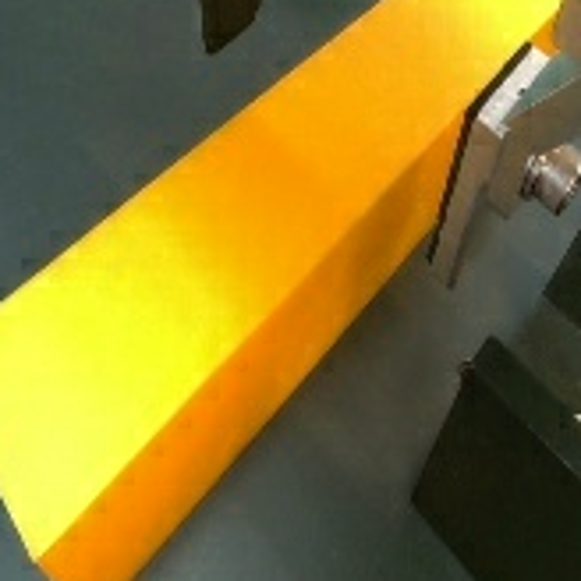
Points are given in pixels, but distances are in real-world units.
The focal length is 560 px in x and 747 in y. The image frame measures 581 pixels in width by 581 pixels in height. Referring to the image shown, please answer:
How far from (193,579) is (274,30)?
0.149 meters

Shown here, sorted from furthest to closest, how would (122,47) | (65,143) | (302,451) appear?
(122,47) → (65,143) → (302,451)

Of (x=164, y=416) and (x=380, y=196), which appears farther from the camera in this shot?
(x=380, y=196)

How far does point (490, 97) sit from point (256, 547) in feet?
0.284

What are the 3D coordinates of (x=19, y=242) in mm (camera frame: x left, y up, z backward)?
(78, 10, -159)

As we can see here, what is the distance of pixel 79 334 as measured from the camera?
0.105 meters

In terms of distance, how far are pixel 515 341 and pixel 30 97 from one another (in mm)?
164

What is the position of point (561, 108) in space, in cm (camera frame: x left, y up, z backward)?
(-4.5, 2.3, -9.0)

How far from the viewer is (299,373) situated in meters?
0.139

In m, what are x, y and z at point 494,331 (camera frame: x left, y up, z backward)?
(-0.056, -0.008, -0.153)

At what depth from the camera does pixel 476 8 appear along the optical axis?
6.19 inches

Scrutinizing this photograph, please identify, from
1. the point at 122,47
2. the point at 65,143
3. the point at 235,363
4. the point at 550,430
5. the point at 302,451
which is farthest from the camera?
the point at 122,47

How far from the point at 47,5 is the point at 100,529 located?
17.0 centimetres

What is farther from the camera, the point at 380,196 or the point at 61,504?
the point at 380,196

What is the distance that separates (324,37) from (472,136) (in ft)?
0.385

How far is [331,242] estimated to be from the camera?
117 millimetres

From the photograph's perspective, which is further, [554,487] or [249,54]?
[249,54]

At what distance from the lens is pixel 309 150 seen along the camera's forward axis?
0.129 metres

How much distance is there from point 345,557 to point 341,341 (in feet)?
0.136

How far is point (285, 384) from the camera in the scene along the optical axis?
134 millimetres

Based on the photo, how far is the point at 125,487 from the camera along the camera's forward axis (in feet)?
0.321

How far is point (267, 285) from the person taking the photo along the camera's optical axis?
112 millimetres

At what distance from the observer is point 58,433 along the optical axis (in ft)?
0.315
